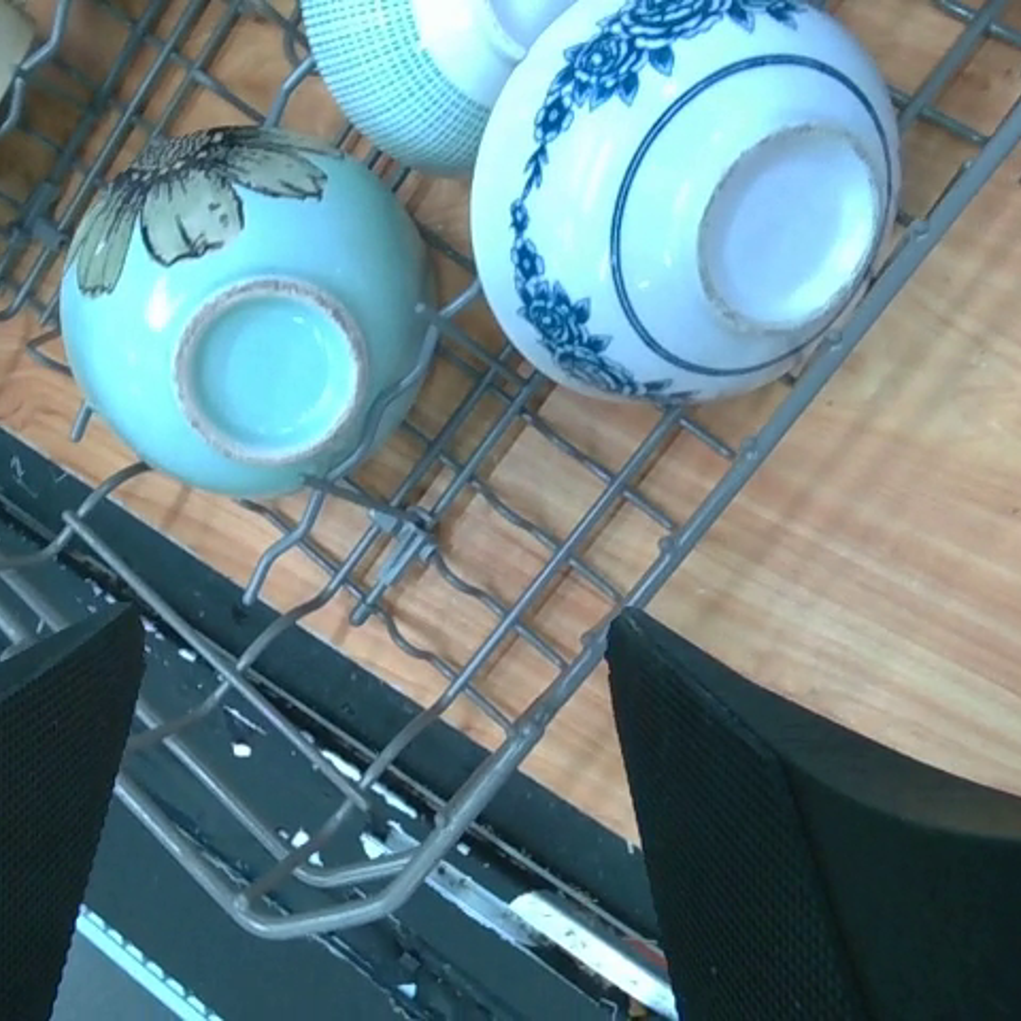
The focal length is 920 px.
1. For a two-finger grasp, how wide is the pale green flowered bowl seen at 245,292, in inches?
4.2 inches wide.
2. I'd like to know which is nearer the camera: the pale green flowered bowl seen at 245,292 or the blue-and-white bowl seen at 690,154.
The blue-and-white bowl is the nearer one.
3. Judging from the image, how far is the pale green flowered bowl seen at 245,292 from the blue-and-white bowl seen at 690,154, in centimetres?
Just about 11.1 centimetres.
